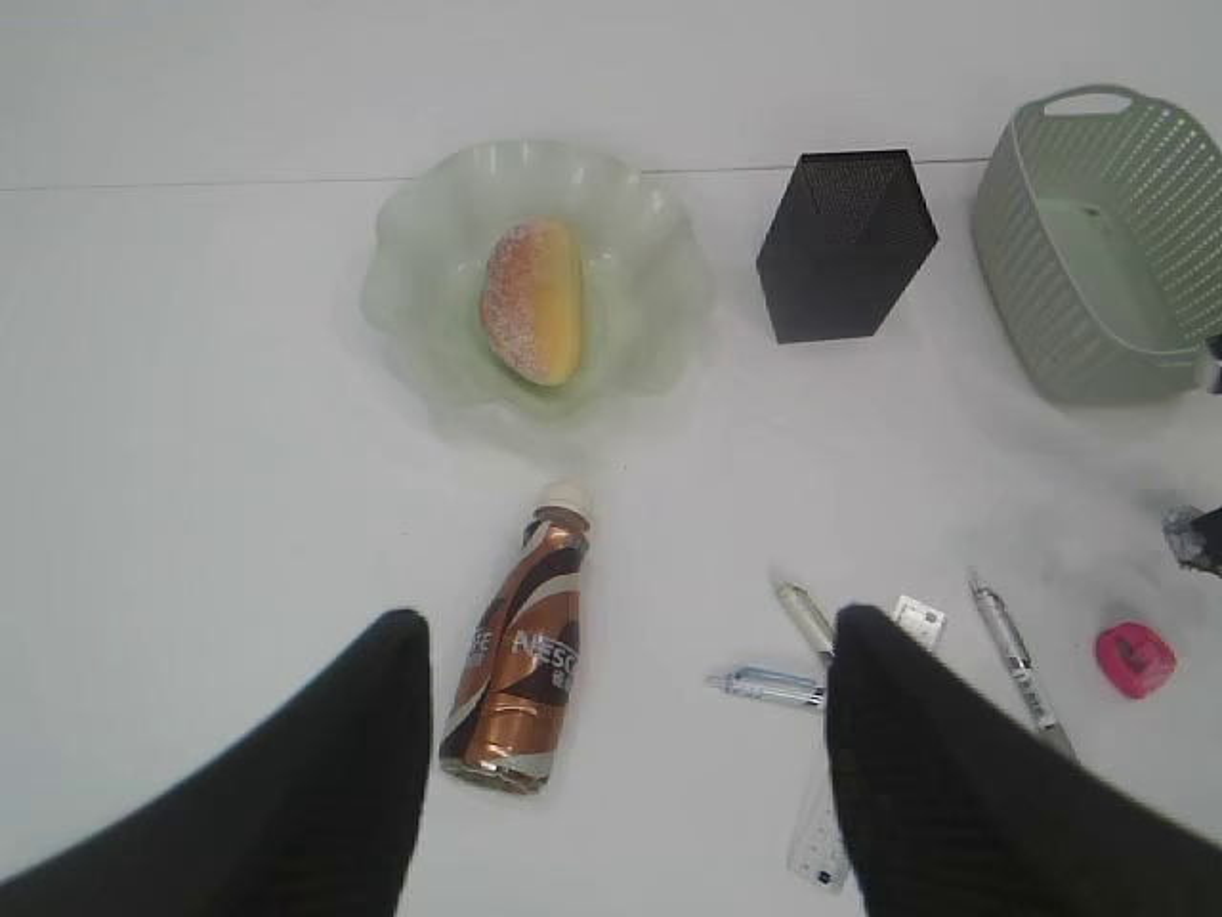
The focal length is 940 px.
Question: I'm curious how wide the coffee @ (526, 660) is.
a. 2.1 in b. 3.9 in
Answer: a

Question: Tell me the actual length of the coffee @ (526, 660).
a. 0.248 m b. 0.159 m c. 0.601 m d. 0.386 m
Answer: b

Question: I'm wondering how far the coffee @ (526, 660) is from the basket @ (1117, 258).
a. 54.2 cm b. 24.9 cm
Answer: a

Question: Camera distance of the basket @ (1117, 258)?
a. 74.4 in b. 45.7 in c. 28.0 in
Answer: c

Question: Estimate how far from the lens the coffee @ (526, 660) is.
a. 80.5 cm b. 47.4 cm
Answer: b

